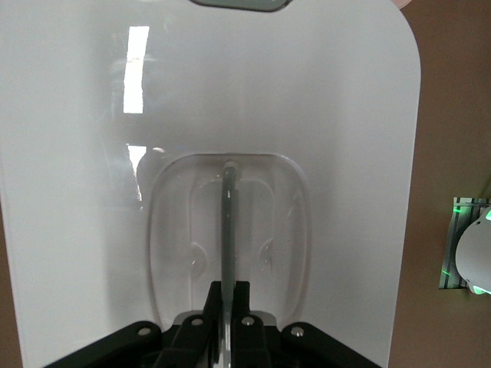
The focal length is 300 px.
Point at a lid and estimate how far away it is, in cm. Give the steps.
Position in the image: (268, 207)
Opposite edges: (148, 241), (310, 239)
Size in the image = sqrt((310 - 148)^2 + (241 - 239)^2) = 162 px
Real size: about 9.8 cm
Depth = focal length * real size / size in the image = 300 * 9.8 / 162 = 18.1 cm
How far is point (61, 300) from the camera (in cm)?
16.6
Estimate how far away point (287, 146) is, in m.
0.174
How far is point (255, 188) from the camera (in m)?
0.178
